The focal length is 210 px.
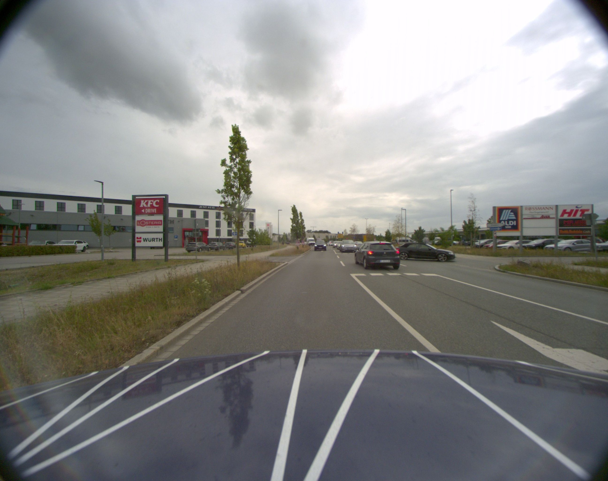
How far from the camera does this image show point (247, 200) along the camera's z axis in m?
10.5

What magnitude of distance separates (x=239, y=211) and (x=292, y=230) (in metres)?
21.1

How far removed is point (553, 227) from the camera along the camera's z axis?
1937 cm

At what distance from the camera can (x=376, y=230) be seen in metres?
64.5

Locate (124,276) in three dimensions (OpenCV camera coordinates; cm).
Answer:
(-785, 147, 927)

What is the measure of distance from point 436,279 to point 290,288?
6.08 metres

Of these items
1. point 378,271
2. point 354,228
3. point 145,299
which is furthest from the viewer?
point 354,228

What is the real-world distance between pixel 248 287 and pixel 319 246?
2691 cm

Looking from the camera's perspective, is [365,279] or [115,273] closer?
[365,279]

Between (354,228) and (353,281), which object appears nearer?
(353,281)

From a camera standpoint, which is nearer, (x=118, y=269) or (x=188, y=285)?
(x=188, y=285)

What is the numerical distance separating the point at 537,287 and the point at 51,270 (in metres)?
23.1

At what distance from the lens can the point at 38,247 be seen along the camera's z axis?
861 inches

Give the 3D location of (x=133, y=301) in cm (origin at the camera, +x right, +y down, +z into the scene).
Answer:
(-449, 152, 557)

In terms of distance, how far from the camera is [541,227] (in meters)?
19.5

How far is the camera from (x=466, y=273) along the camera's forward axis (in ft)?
35.1

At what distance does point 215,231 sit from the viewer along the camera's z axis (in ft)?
257

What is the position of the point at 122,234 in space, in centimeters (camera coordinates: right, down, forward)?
(-3683, -160, 4294)

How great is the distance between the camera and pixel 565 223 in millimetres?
19331

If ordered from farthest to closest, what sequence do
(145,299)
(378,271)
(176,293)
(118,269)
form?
(118,269), (378,271), (176,293), (145,299)

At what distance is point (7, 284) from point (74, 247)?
872 inches

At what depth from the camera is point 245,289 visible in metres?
7.08

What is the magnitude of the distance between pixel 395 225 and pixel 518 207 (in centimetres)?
2634
